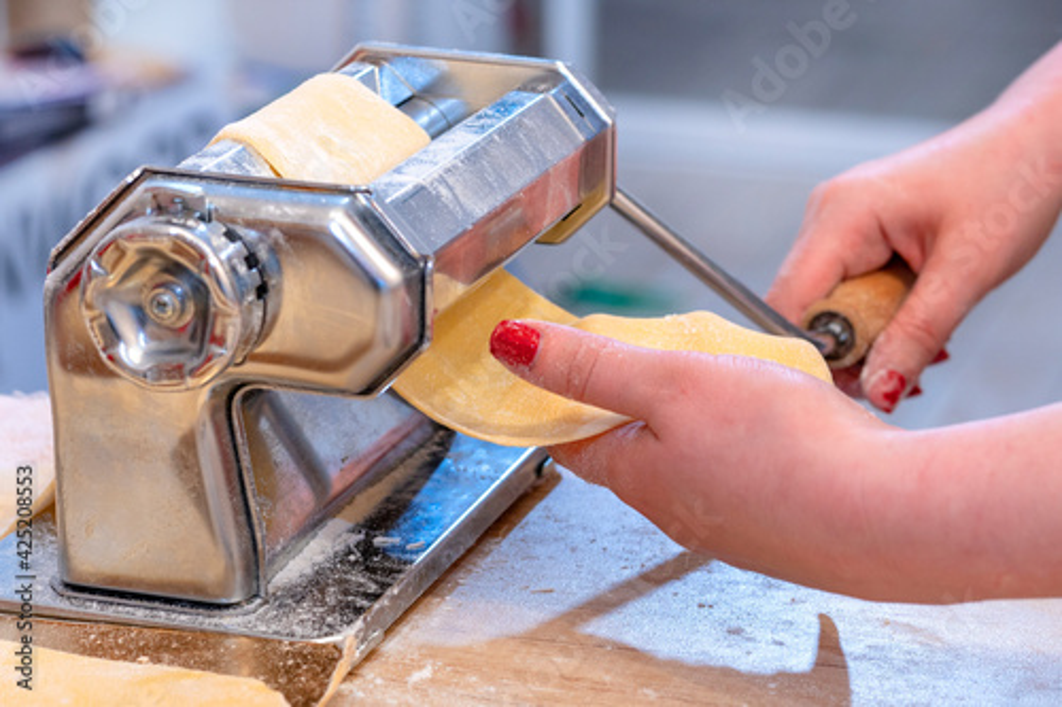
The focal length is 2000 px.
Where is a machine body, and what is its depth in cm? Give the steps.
Pixel: (287, 328)
Endpoints: (54, 582), (559, 64)
Size in the image = sqrt((559 - 54)^2 + (582 - 64)^2) = 723 px
Real size ≈ 23.7 cm
Depth = focal length * real size / size in the image = 2000 * 23.7 / 723 = 65.6 cm
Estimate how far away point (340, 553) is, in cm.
71.1
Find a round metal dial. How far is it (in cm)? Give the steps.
Pixel: (173, 300)
Endpoints: (83, 287), (262, 313)
Size in the image = sqrt((262 - 83)^2 + (313 - 287)^2) = 181 px
Real size ≈ 5.5 cm
Depth = focal length * real size / size in the image = 2000 * 5.5 / 181 = 60.8 cm
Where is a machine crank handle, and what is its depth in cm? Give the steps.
Pixel: (823, 319)
Endpoints: (612, 207), (884, 328)
Size in the image = sqrt((884 - 612)^2 + (328 - 207)^2) = 298 px
Real size ≈ 12.6 cm
Depth = focal length * real size / size in the image = 2000 * 12.6 / 298 = 84.6 cm
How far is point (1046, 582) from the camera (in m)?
0.61
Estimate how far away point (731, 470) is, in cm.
63.7
